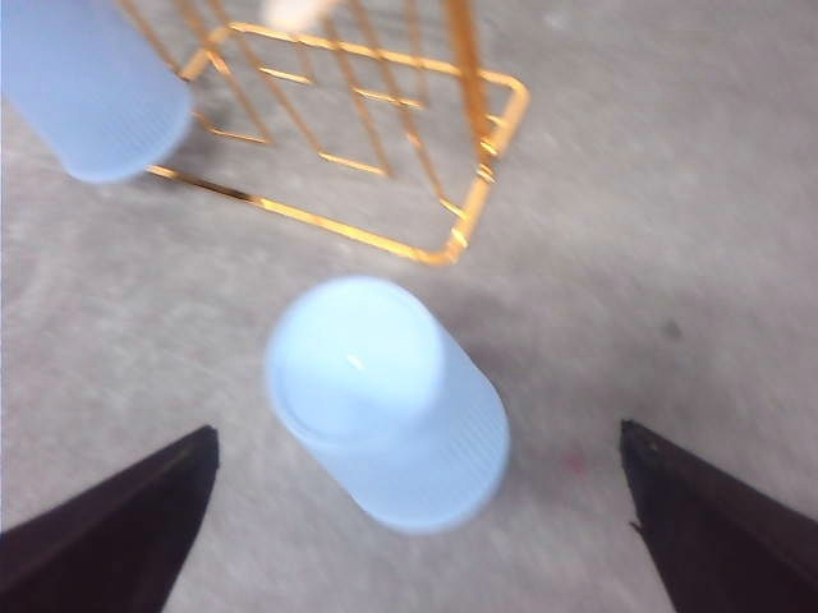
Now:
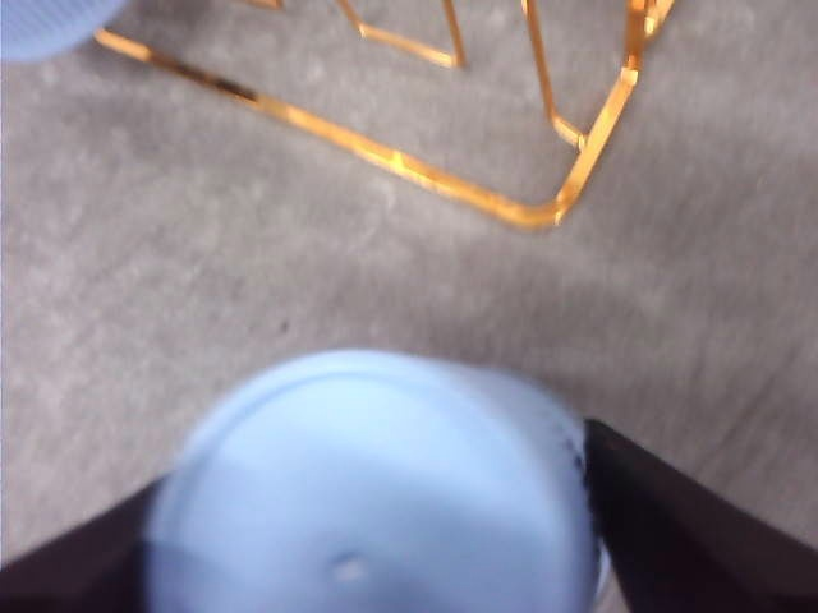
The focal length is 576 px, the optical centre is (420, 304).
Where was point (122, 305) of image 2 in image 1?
[168, 337]
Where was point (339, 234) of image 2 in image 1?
[316, 278]
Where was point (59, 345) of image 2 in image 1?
[122, 368]
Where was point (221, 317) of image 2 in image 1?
[240, 337]
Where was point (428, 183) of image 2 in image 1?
[370, 243]
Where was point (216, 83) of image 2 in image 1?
[228, 192]
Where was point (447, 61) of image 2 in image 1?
[378, 173]
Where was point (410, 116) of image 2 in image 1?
[358, 205]
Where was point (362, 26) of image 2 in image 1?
[323, 154]
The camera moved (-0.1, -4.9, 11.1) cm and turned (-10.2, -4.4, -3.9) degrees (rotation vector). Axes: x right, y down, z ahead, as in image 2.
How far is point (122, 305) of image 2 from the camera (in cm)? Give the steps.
Same point in image 1: (168, 337)
Lens distortion: small
Corrected for the turn = (168, 337) rotated by (10.2, 4.4, 3.9) degrees = (219, 219)
Shift in x = 219 - 122 = 97 px
Pixels from centre = 219 - 420 = -201 px
Depth = (focal length * move right - pixels from centre * move ahead) / shift = (576 * (-0.1) - (-201) * 11.1) / 97 = (-57.6 - (-2231.1)) / 97 = 2173.5 / 97 = 22.4 cm
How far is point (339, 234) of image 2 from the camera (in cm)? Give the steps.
Same point in image 1: (316, 278)
Lens distortion: small
Corrected for the turn = (316, 278) rotated by (10.2, 4.4, 3.9) degrees = (365, 168)
Shift in y = 168 - 234 = -66 px
Pixels from centre = 168 - 304 = -136 px
Depth = (focal length * move down - pixels from centre * move ahead) / shift = (576 * (-4.9) - (-136) * 11.1) / (-66) = (-2822.4 - (-1509.6)) / (-66) = -1312.8 / (-66) = 19.9 cm
